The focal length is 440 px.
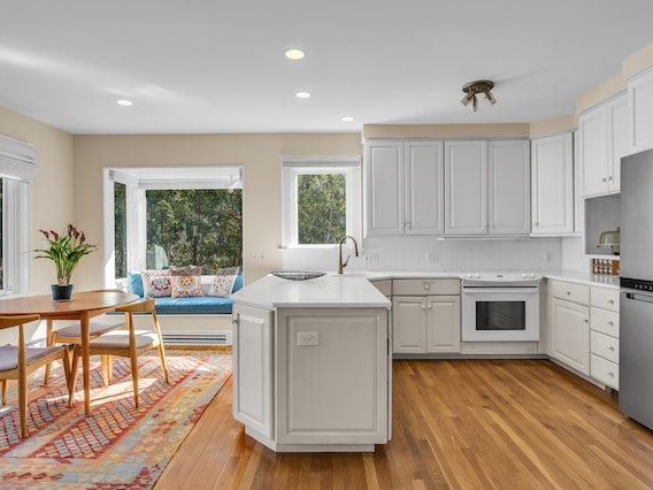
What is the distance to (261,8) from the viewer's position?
2.35m

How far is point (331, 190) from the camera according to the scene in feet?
16.6

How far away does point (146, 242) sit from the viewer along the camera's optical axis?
19.7 feet

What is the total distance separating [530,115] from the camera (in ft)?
14.2

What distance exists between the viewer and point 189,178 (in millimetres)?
5997

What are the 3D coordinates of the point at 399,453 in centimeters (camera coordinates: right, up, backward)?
(40, -115, -241)

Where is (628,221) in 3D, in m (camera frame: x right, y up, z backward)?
(1.91, 0.15, -2.77)

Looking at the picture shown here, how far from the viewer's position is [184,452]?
2.45 meters

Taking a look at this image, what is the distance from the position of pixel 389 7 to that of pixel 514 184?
2.83 metres

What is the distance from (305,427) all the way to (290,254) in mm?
2743

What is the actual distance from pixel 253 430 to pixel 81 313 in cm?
142

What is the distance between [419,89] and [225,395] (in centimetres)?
288

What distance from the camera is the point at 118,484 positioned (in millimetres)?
2116

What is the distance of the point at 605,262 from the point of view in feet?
13.3

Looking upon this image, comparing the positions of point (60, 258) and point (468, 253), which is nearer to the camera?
point (60, 258)

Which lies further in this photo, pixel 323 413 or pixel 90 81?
pixel 90 81

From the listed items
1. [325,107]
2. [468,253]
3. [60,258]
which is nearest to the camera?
[60,258]

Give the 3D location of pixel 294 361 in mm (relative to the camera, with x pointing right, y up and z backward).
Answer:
(-169, -625, -2348)

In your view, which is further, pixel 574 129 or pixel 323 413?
pixel 574 129

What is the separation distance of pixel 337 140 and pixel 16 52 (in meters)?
3.00

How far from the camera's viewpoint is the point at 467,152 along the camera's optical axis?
15.1ft

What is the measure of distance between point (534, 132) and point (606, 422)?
2.89 metres

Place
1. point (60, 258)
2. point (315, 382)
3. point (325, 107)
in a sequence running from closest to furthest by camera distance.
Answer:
1. point (315, 382)
2. point (60, 258)
3. point (325, 107)
